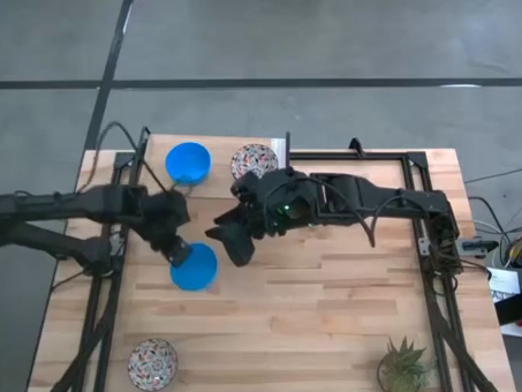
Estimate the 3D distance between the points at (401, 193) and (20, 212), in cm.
67.3
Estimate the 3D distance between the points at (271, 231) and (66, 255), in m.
0.541
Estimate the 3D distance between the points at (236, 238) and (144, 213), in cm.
25.5
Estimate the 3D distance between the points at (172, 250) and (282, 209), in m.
0.357
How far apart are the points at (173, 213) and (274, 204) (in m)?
0.288
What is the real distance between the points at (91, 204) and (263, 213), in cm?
33.1
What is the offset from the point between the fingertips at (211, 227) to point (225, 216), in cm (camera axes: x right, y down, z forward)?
2.5, -2.1, 0.4
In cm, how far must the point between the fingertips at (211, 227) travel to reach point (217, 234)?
4.0
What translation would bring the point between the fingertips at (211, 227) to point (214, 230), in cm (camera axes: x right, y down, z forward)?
1.1, 0.2, -3.9
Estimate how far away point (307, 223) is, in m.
0.590
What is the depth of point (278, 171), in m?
0.536
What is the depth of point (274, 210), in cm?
59.7
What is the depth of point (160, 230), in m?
0.800
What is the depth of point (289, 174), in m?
0.527
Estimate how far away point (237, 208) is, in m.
0.676
